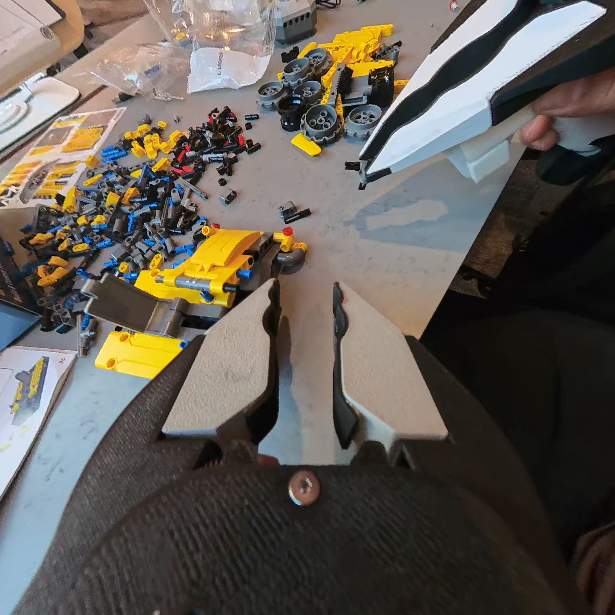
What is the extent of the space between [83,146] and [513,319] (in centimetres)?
55.2

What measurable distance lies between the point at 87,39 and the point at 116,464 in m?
4.304

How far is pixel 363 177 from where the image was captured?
16.7 cm

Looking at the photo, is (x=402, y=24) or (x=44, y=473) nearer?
(x=44, y=473)

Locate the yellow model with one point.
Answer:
(213, 266)

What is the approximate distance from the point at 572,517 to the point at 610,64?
0.866 feet

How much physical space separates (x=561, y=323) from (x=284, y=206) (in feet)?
0.892

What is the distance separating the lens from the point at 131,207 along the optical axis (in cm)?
25.5

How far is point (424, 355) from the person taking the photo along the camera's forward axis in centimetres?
8.5

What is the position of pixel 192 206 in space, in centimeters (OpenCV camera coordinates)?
(-10.9, -9.5, 24.4)

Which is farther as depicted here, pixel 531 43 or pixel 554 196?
pixel 554 196

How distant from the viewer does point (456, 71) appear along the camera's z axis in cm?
14.3

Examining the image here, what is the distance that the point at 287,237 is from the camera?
0.622 feet

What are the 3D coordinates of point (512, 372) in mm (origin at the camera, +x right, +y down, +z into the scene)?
(181, 57, 228)

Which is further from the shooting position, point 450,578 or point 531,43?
point 531,43

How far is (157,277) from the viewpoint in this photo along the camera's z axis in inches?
6.17

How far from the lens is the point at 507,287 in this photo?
26.64 inches

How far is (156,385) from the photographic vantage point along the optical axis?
7.5 cm
